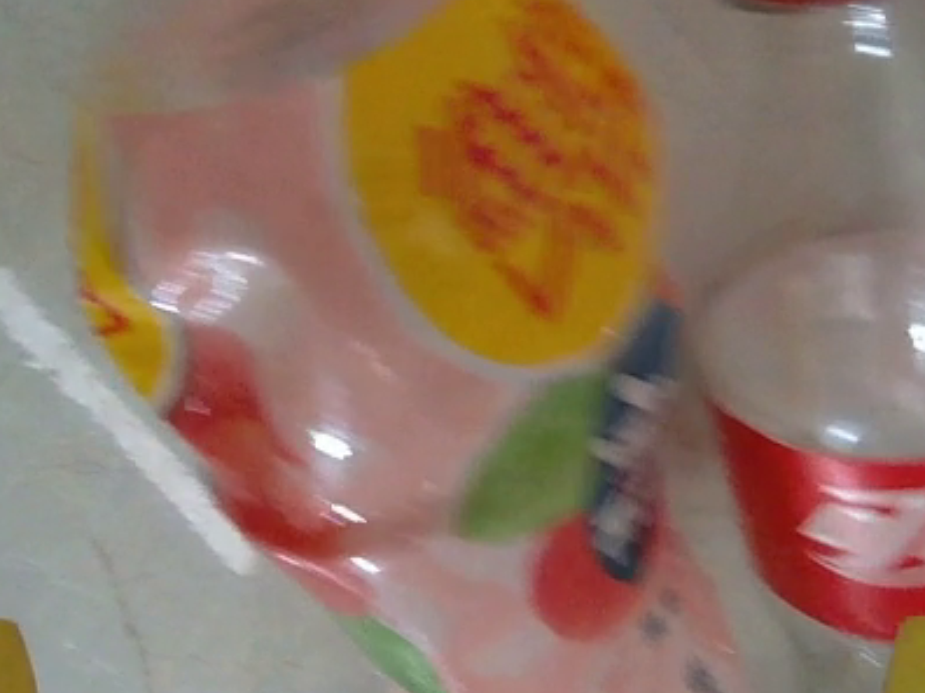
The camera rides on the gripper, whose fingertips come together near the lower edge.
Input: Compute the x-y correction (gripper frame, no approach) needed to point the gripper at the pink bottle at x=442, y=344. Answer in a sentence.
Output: To center the pink bottle at x=442, y=344 on the tool axis, the gripper moves 0.002m to the left and 0.032m up.
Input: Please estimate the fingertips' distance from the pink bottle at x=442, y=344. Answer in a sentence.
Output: The straight-line distance between the gripper tips and the pink bottle at x=442, y=344 is 0.034m.
